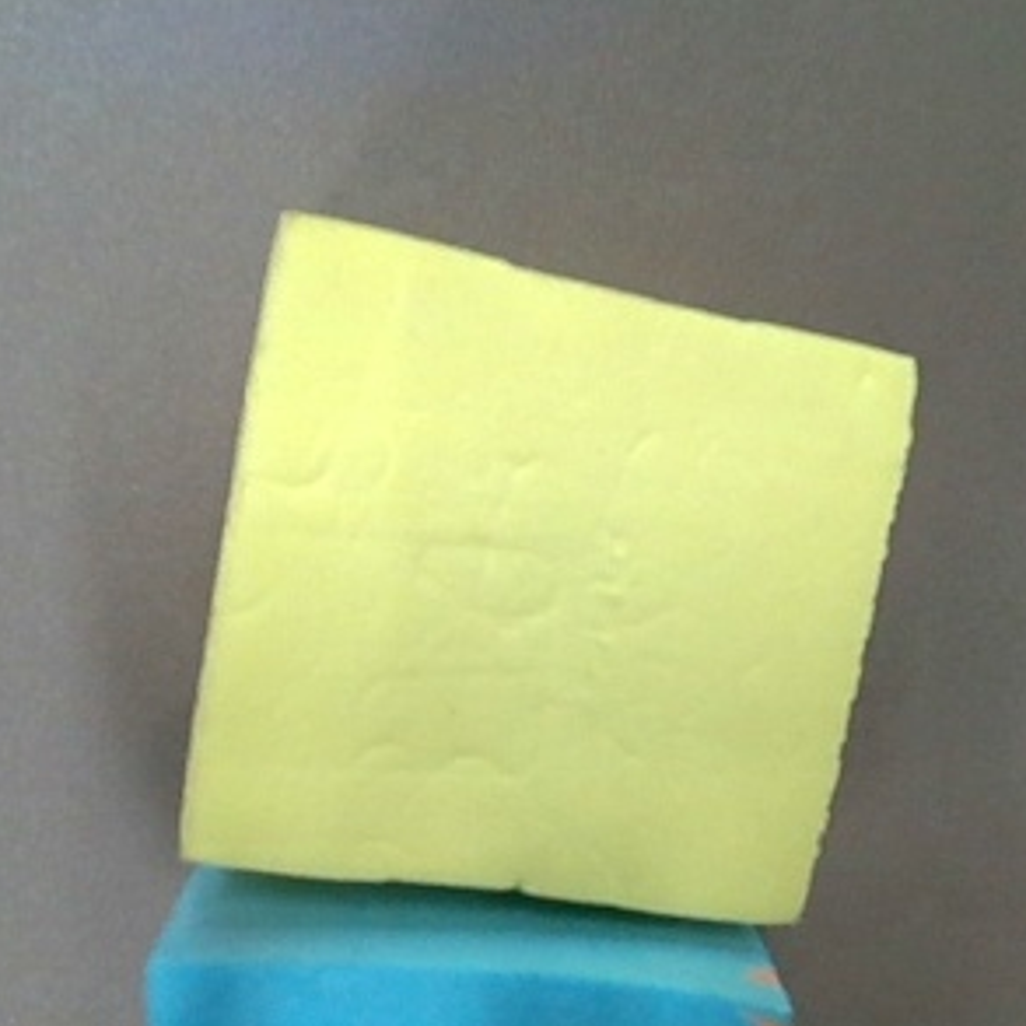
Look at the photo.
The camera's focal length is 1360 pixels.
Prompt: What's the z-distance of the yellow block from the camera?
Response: 12.5 cm

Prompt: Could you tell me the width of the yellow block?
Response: 6.2 cm

